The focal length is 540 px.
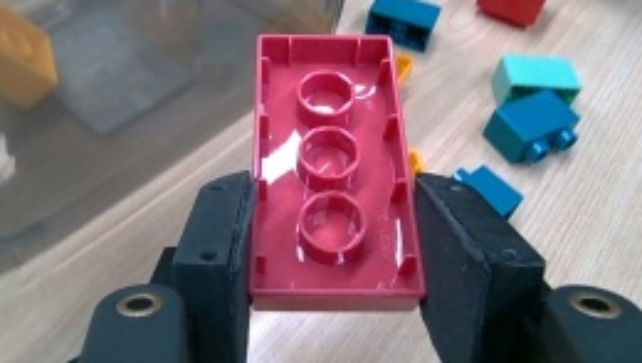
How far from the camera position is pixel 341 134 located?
0.351ft

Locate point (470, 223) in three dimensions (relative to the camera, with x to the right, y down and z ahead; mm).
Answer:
(23, 6, 84)

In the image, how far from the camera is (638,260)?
206 millimetres

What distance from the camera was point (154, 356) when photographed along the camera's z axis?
5.9cm

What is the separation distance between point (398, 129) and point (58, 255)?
5.20 inches

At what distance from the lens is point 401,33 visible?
26.5 centimetres

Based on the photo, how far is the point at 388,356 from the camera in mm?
172

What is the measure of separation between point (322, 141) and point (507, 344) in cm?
5.3

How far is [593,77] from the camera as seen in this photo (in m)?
0.269

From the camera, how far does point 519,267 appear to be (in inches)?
2.83

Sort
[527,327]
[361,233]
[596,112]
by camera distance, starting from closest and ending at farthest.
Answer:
1. [527,327]
2. [361,233]
3. [596,112]

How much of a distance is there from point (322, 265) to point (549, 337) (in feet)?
0.130

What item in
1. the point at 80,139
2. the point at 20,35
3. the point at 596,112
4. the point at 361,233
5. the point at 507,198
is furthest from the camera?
the point at 596,112

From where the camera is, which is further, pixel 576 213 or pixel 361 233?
pixel 576 213

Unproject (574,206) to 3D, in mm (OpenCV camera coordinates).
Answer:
(100, 10, 218)

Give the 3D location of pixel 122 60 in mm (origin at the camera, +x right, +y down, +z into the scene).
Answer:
(-56, -34, 149)

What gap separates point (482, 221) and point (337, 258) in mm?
25

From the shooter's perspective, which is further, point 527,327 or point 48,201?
point 48,201

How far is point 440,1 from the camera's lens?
0.298 m

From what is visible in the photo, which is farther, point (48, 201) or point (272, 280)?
point (48, 201)

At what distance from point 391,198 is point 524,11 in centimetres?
21.6

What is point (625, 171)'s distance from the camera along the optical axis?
0.232m

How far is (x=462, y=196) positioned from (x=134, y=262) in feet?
0.416
